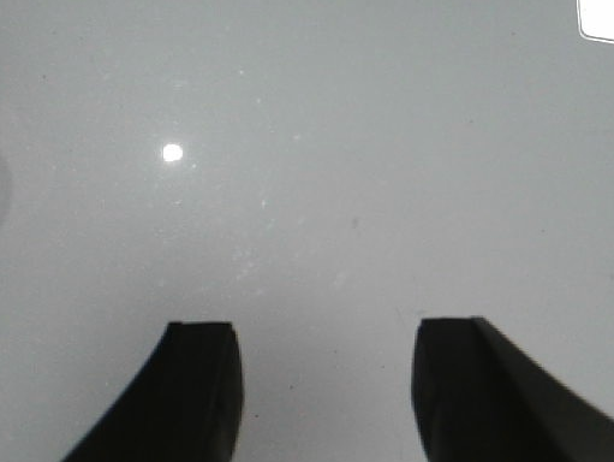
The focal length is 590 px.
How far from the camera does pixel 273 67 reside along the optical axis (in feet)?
1.253

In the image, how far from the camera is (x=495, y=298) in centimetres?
32.2

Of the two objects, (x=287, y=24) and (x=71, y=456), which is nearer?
(x=71, y=456)

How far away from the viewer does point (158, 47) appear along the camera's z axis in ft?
1.262

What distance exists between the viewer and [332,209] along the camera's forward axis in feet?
1.116

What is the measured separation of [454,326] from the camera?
10.7cm

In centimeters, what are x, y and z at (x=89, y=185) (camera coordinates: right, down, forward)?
(-12.4, -2.6, 33.9)

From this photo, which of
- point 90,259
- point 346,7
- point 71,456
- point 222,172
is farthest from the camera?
point 346,7

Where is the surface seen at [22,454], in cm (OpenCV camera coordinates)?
(-13.1, 10.2, 28.0)

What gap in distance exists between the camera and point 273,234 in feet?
1.089

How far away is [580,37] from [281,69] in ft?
0.688

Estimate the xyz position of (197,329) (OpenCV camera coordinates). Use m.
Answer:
(-0.019, 0.017, 0.105)

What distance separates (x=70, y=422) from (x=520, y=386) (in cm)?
25.6

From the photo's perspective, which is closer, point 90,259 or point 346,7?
point 90,259

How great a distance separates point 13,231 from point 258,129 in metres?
0.148

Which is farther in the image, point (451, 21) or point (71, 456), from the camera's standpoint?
point (451, 21)

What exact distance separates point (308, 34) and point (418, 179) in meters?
0.130

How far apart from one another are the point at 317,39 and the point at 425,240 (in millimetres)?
159

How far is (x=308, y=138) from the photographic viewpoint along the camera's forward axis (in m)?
0.360

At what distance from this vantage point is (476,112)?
0.375 m

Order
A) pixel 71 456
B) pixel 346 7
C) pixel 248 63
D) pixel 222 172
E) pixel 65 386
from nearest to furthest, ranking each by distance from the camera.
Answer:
pixel 71 456 < pixel 65 386 < pixel 222 172 < pixel 248 63 < pixel 346 7

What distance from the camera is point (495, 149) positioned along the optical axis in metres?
0.363

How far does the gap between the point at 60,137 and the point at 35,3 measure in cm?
11.2
